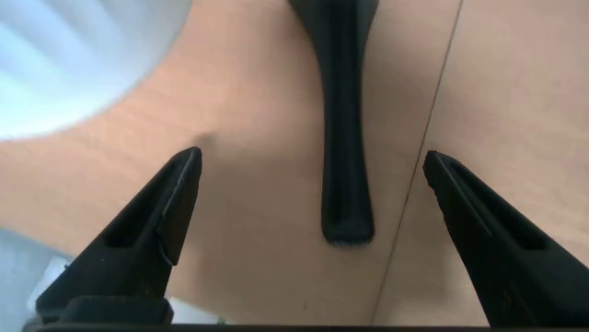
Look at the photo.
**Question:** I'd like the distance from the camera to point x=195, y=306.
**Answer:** 14.6 centimetres.

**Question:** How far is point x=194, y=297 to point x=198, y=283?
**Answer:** 0.7 centimetres.

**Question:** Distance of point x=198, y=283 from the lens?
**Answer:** 14.5 centimetres.

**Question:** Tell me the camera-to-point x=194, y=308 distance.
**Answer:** 14.6 centimetres.

